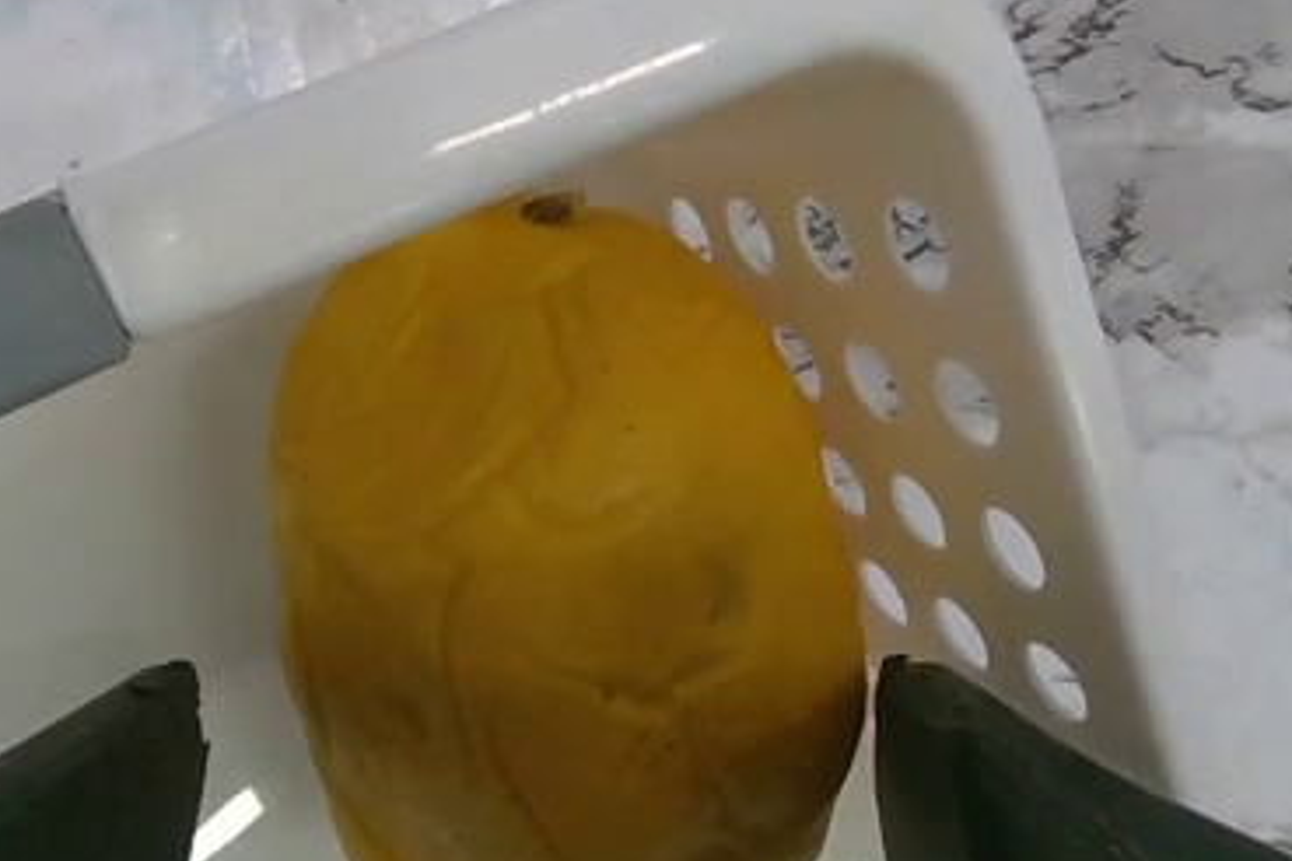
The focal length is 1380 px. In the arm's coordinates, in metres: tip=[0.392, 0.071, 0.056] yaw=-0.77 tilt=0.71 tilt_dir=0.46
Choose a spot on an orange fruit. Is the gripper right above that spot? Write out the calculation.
Orange fruit: pixel (554, 621)
Going straight down, the gripper lands at: (545, 704)
Offset right in the picture ≈ -0.006 m
Offset up in the picture ≈ 0.018 m
Picture right, in the arm's axes = (cos(yaw), sin(yaw)) = (cos(-0.77), sin(-0.77)) = (0.718, -0.696)
Picture up, in the arm's axes = (-sin(yaw), cos(yaw)) = (0.696, 0.718)
Move = offset right × picture right + offset up × picture up = -0.006 × (0.718, -0.696) + 0.018 × (0.696, 0.718) = (0.008, 0.017) m
New position = tip + move = (0.392, 0.071) + (0.008, 0.017) = (0.400, 0.088) m
Length of the move = √(0.008² + 0.017²) = 0.019 m
Lined up (within 0.02 m)? 0.019 < 0.02, so yes
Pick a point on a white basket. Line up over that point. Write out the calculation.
White basket: pixel (519, 61)
Going straight down, the gripper lands at: (545, 704)
Offset right in the picture ≈ -0.011 m
Offset up in the picture ≈ 0.060 m
Picture right, in the arm's axes = (cos(yaw), sin(yaw)) = (cos(-0.77), sin(-0.77)) = (0.718, -0.696)
Picture up, in the arm's axes = (-sin(yaw), cos(yaw)) = (0.696, 0.718)
Move = offset right × picture right + offset up × picture up = -0.011 × (0.718, -0.696) + 0.060 × (0.696, 0.718) = (0.034, 0.051) m
New position = tip + move = (0.392, 0.071) + (0.034, 0.051) = (0.426, 0.122) m
Length of the move = √(0.034² + 0.051²) = 0.061 m
Lined up before moving (within 0.02 m)? 0.061 ≥ 0.02, so no
